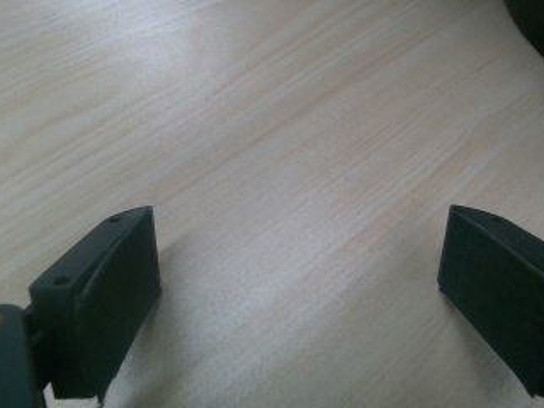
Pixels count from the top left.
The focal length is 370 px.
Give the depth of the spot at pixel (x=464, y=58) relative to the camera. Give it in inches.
It's about 6.4 in away.
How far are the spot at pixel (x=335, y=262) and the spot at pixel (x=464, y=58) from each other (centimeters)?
Approximately 11.4 cm.
